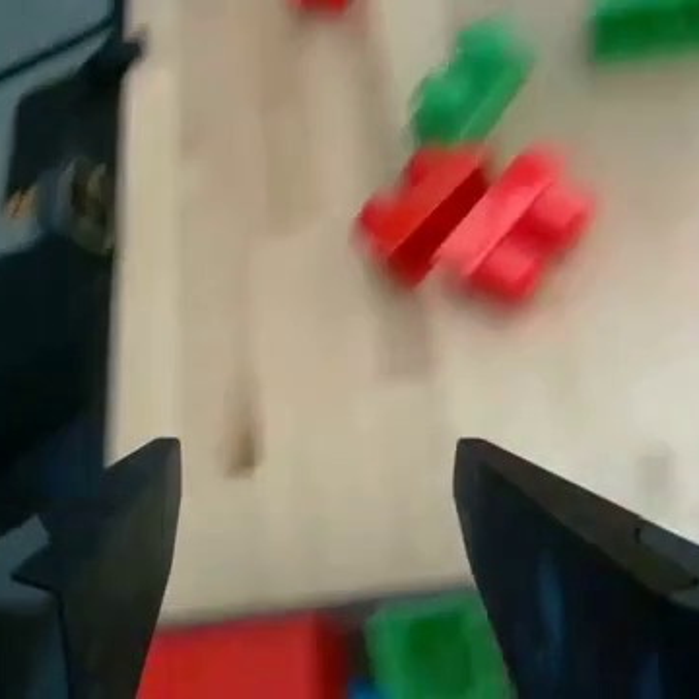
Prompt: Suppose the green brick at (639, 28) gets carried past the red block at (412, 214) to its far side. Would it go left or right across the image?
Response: Left.

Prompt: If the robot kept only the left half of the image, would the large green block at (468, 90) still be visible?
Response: No.

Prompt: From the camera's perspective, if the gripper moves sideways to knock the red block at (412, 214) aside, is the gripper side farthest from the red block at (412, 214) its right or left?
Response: Left.

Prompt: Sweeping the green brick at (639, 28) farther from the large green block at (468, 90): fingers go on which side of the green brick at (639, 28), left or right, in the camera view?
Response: Left.

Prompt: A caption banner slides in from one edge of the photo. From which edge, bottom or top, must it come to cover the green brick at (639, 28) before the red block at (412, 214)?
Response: Top.

